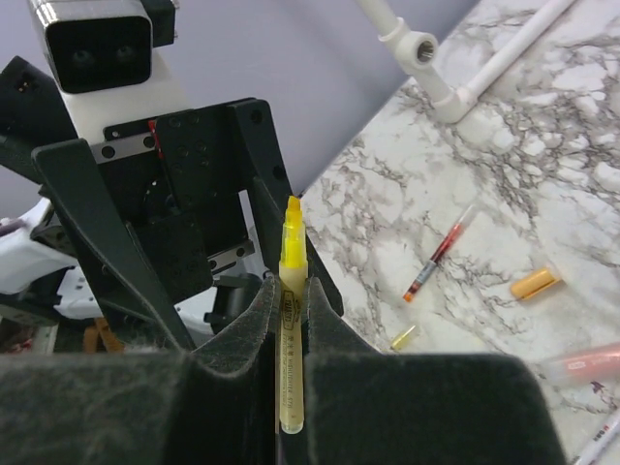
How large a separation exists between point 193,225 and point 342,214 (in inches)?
17.20

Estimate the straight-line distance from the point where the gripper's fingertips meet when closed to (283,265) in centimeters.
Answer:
1.4

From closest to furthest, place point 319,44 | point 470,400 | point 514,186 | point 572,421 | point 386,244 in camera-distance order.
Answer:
1. point 470,400
2. point 572,421
3. point 514,186
4. point 386,244
5. point 319,44

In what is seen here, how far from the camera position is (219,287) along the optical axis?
487mm

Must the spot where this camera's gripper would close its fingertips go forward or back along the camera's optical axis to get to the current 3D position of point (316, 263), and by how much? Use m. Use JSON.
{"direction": "forward", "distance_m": 0.038}

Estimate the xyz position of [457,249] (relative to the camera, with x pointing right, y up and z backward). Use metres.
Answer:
(0.174, -0.017, -0.456)

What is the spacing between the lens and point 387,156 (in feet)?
2.022

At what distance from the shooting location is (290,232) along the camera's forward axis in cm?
13.9

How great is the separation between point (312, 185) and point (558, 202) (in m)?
0.424

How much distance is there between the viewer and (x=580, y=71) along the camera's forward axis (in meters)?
0.448

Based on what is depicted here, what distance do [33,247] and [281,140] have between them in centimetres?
46.1

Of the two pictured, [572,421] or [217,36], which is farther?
[217,36]

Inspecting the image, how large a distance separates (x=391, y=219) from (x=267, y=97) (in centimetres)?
30.7

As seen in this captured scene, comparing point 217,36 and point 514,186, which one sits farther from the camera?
point 217,36

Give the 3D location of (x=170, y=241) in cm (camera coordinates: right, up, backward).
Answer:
(-7.7, -0.3, -20.4)

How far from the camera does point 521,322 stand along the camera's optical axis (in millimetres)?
373

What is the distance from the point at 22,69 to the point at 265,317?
0.712 ft

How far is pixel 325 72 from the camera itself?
0.663 meters

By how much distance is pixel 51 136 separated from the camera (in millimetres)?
218

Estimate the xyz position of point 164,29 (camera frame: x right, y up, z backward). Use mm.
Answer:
(-70, 97, -177)

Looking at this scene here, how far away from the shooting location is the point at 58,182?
15.4cm

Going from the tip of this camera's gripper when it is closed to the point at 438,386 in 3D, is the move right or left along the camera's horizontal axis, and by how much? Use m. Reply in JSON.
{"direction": "right", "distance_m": 0.017}

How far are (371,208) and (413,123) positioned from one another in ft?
0.514

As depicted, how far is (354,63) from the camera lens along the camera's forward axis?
2.202 ft

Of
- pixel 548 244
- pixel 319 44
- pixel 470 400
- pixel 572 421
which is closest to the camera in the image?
pixel 470 400

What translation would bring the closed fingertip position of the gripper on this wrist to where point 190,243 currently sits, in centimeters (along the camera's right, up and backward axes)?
(-6.2, 1.5, -6.2)

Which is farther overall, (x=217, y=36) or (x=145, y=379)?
(x=217, y=36)
